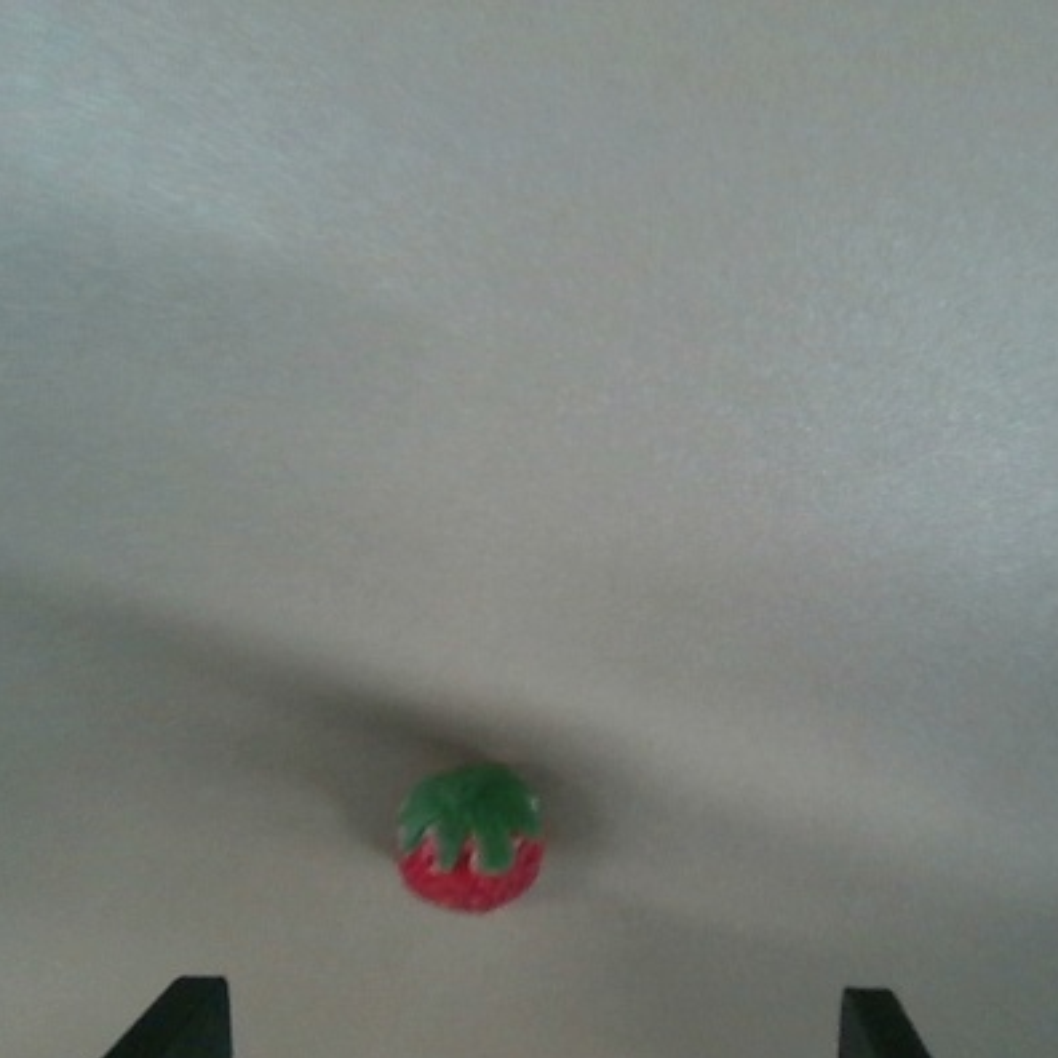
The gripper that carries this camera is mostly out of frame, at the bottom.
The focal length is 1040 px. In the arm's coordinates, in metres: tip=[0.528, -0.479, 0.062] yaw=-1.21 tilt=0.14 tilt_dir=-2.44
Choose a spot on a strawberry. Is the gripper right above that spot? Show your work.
Strawberry: at (471, 840)
Spot straight below the gripper: (540, 863)
Gap right in the picture ~ -0.013 m
Gap up in the picture ~ 0.017 m
Picture right, in the arm's axes = (cos(yaw), sin(yaw)) = (cos(-1.21), sin(-1.21)) = (0.353, -0.936)
Picture up, in the arm's axes = (-sin(yaw), cos(yaw)) = (0.936, 0.353)
Move = gap right * picture right + gap up * picture up = -0.013 * (0.353, -0.936) + 0.017 * (0.936, 0.353) = (0.011, 0.018) m
Goal = tip + move = (0.528, -0.479) + (0.011, 0.018) = (0.539, -0.461) m
Distance to move = sqrt(0.011**2 + 0.018**2) = 0.021 m
Lined up (within 0.02 m)? 0.021 >= 0.02, so no
